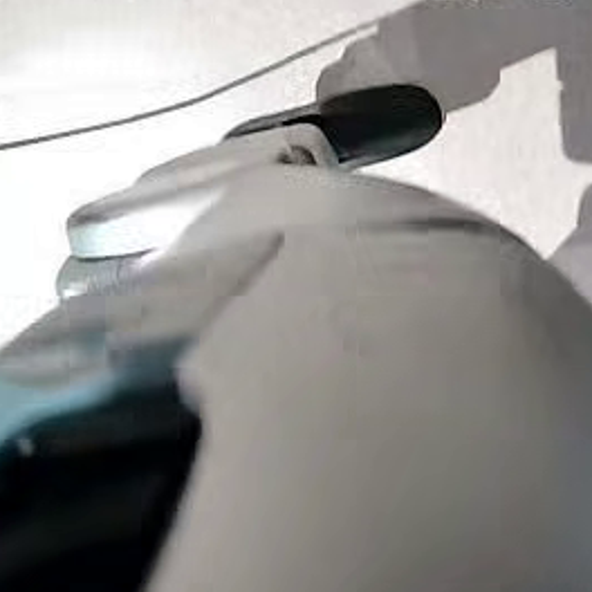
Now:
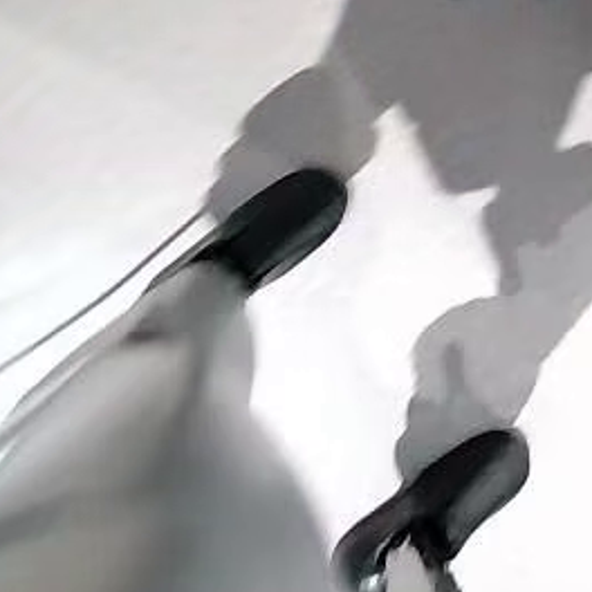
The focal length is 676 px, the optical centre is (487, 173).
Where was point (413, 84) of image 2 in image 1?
[576, 41]
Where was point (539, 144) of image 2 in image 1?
out of view
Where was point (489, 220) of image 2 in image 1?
[589, 196]
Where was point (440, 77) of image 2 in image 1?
out of view
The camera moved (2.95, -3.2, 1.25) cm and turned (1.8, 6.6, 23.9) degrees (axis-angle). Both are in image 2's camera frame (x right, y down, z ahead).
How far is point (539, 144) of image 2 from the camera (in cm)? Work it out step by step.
In image 1: out of view, so can't triangulate
Depth by eye ~ 72.3 cm
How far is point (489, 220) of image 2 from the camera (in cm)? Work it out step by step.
In image 1: (589, 196)
Lens distortion: small
Corrected for the turn = (589, 196) rotated by (-1.8, -6.6, -23.9) degrees = (518, 189)
Parallax in y = 189 - 220 = -31 px
Pixels from centre = 189 - 173 = 16 px
Depth = (focal length * move down - pixels from centre * move ahead) / parallax = (676 * (-3.2) - 16 * 1.25) / (-31) = (-2163.2 - 20) / (-31) = -2183.2 / (-31) = 70.4 cm
